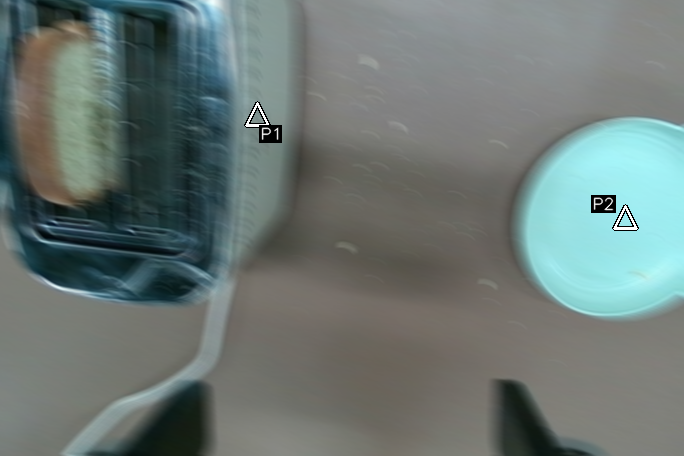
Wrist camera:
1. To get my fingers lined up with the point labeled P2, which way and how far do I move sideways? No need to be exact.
25cm right to line up with the point labeled P2.
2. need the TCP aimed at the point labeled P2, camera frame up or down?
Looks like up.
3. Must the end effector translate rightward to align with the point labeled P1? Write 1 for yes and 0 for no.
0
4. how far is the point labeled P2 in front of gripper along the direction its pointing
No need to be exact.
Around 32cm forward.
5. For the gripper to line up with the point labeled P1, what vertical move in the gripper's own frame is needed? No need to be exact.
Move 11cm up.
